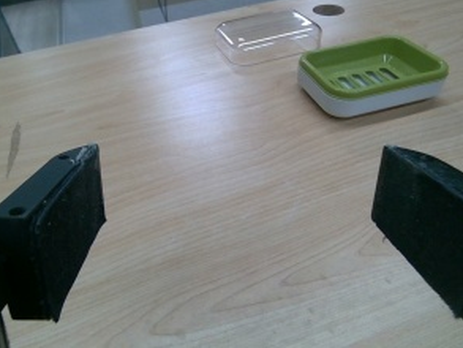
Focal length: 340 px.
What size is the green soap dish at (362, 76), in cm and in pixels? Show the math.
Actual size ≈ 13.9 cm
Opposite edges: (304, 89), (443, 60)
Apparent size = √((443 - 304)² + (89 - 60)²) = 142 px
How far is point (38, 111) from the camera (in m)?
0.408
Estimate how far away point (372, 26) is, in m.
0.488
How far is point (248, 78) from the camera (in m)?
0.417
